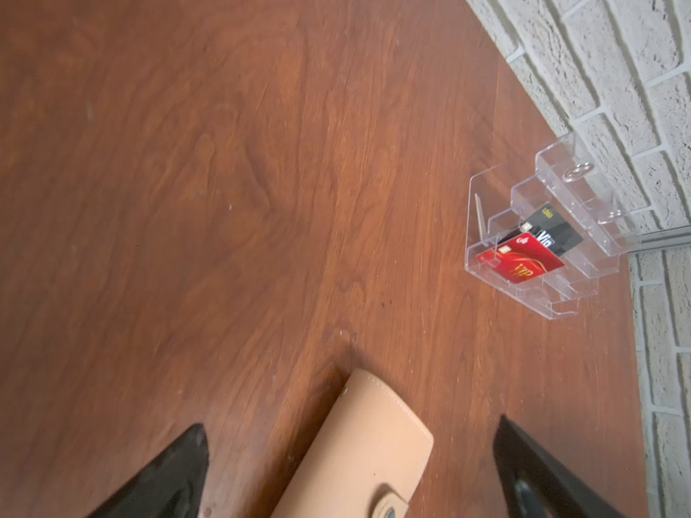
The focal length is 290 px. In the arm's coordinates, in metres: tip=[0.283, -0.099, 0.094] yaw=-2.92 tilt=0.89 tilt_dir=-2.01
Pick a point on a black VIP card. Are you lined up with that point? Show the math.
Black VIP card: at (560, 233)
Where the gripper would land if lowered vertically: (258, 388)
Gap right in the image ≈ 0.273 m
Gap up in the image ≈ 0.116 m
Image right, in the arm's axes = (cos(yaw), sin(yaw)) = (cos(-2.92), sin(-2.92)) = (-0.976, -0.220)
Image up, in the arm's axes = (-sin(yaw), cos(yaw)) = (0.220, -0.976)
Move = gap right × image right + gap up × image up = 0.273 × (-0.976, -0.220) + 0.116 × (0.220, -0.976) = (-0.241, -0.173) m
Goal = tip + move = (0.283, -0.099) + (-0.241, -0.173) = (0.042, -0.272) m
Length of the move = √((-0.241)² + (-0.173)²) = 0.297 m
Lined up (within 0.02 m)? 0.297 ≥ 0.02, so no
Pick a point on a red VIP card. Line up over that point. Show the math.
Red VIP card: at (524, 264)
Where the gripper would land if lowered vertically: (258, 388)
Gap right in the image ≈ 0.264 m
Gap up in the image ≈ 0.091 m
Image right, in the arm's axes = (cos(yaw), sin(yaw)) = (cos(-2.92), sin(-2.92)) = (-0.976, -0.220)
Image up, in the arm's axes = (-sin(yaw), cos(yaw)) = (0.220, -0.976)
Move = gap right × image right + gap up × image up = 0.264 × (-0.976, -0.220) + 0.091 × (0.220, -0.976) = (-0.238, -0.147) m
Goal = tip + move = (0.283, -0.099) + (-0.238, -0.147) = (0.045, -0.246) m
Length of the move = √((-0.238)² + (-0.147)²) = 0.280 m
Already lined up (within 0.02 m)? 0.280 ≥ 0.02, so no
